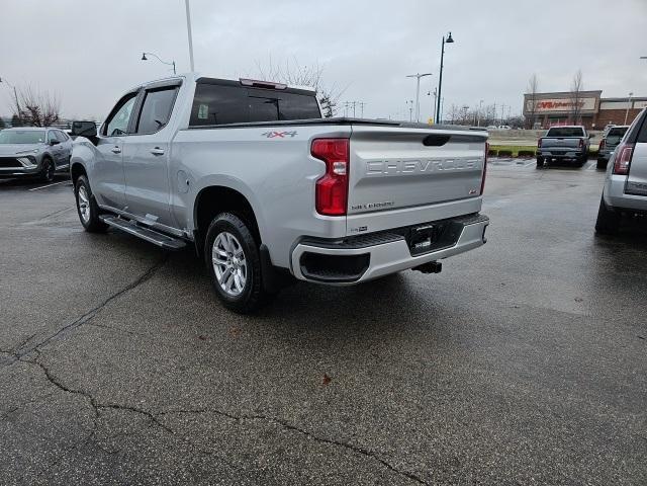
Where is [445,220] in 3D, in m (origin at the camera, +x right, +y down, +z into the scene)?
(1.02, -0.19, 3.98)

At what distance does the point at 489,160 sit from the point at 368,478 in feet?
78.6

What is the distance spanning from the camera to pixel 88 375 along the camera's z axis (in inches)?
120

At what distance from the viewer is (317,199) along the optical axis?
3.06 m

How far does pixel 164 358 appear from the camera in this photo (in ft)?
10.8

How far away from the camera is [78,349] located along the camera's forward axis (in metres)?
3.39

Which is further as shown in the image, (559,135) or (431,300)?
(559,135)

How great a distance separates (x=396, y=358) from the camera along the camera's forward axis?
3.33 metres

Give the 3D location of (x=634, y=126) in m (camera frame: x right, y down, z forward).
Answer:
(3.99, -1.50, 6.09)

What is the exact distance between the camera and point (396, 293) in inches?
181

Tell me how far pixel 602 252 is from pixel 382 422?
16.4ft

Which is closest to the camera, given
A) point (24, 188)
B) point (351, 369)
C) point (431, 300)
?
point (351, 369)

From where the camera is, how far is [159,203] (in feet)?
16.0

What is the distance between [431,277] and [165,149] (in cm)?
302

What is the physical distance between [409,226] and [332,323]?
3.39 feet

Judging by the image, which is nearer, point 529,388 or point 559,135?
point 529,388

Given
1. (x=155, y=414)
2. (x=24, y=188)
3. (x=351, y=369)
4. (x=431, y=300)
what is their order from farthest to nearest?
(x=24, y=188) > (x=431, y=300) > (x=351, y=369) > (x=155, y=414)

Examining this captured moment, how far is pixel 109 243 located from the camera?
21.4 ft

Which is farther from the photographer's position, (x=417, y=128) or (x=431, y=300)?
(x=431, y=300)

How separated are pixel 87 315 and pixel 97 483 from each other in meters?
2.16

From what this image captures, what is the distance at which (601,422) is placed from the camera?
2607mm

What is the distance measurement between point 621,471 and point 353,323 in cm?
208

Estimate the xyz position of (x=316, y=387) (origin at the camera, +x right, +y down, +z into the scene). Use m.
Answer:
(-0.04, 0.90, 2.96)
